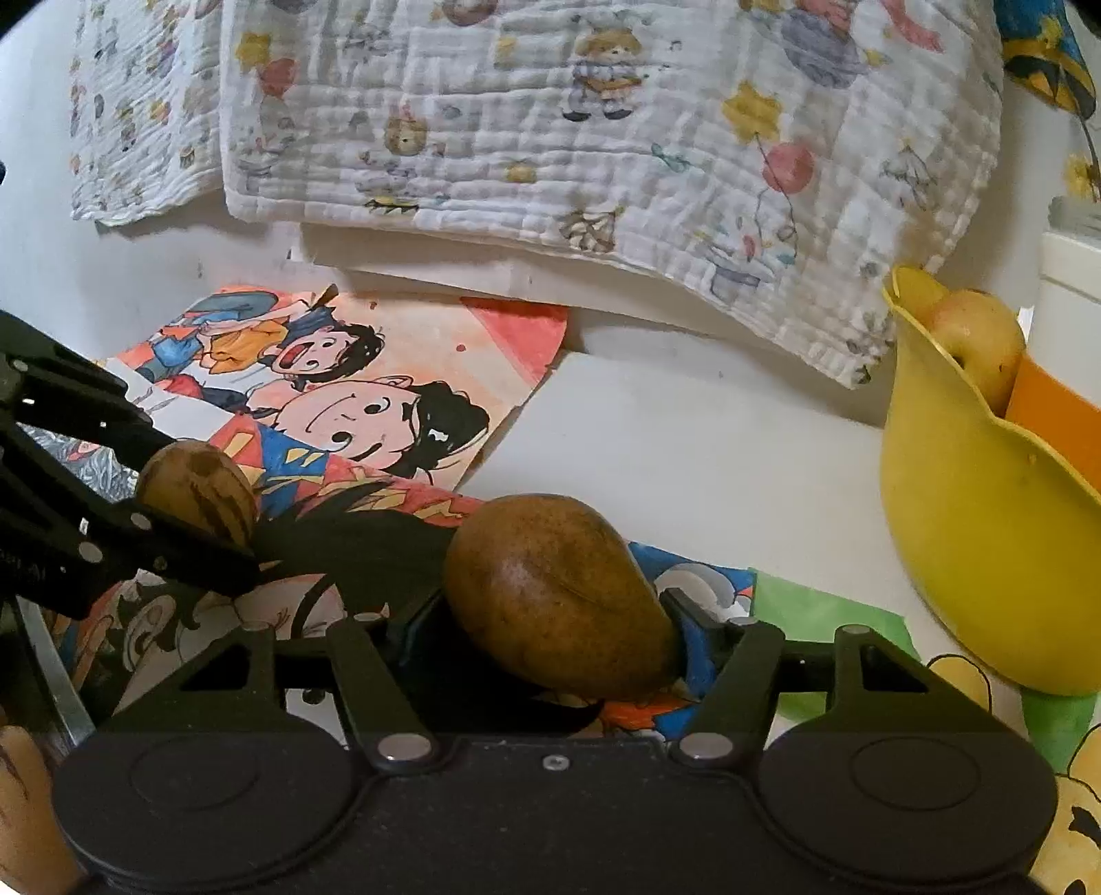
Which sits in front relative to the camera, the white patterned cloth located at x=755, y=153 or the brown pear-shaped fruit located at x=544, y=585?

the brown pear-shaped fruit

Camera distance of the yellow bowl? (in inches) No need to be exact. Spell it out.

four inches

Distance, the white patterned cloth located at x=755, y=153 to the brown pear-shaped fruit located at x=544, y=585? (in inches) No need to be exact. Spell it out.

eight inches

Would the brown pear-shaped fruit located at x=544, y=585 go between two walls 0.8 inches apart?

no

